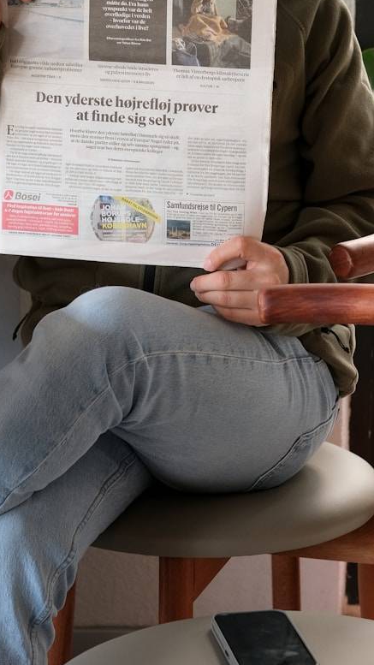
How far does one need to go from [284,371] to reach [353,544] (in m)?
0.21

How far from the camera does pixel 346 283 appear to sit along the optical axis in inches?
47.4

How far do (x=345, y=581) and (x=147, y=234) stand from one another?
1.05 meters

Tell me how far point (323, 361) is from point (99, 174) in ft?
1.05

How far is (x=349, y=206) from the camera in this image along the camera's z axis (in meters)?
1.42

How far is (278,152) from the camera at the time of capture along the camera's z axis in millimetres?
1423

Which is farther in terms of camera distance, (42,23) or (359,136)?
(359,136)

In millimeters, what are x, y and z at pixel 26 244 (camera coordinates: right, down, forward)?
(-167, -92, 1254)

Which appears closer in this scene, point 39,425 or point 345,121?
point 39,425

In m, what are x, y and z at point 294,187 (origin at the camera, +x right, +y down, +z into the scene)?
(0.13, -0.17, 1.44)

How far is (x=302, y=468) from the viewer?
1.34 meters

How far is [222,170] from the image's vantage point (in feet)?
3.98

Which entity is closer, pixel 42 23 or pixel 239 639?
pixel 239 639

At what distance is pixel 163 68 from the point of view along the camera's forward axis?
3.87 feet

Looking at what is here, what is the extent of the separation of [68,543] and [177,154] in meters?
0.39

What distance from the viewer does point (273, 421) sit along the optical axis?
122cm

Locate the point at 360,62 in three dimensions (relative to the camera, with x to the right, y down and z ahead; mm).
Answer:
(210, -326, 1454)

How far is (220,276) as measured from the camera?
4.03 ft

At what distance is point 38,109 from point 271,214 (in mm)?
340

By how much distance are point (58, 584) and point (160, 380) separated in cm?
21

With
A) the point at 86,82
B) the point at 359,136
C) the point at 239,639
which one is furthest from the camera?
the point at 359,136

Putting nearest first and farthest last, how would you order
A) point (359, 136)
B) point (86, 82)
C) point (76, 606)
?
point (86, 82) < point (359, 136) < point (76, 606)

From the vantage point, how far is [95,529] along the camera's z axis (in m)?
1.17
